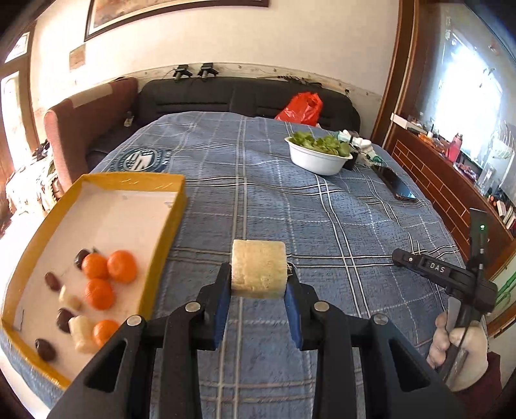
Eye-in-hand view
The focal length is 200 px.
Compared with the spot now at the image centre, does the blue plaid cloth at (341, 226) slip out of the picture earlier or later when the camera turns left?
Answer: Earlier.
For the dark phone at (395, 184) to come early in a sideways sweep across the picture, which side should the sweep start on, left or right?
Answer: Right.
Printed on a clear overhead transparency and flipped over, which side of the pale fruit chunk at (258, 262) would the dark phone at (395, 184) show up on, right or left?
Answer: Left.
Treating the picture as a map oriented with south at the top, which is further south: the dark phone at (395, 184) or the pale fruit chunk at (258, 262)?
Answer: The dark phone.
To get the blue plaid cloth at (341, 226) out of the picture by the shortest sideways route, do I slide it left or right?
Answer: Right.
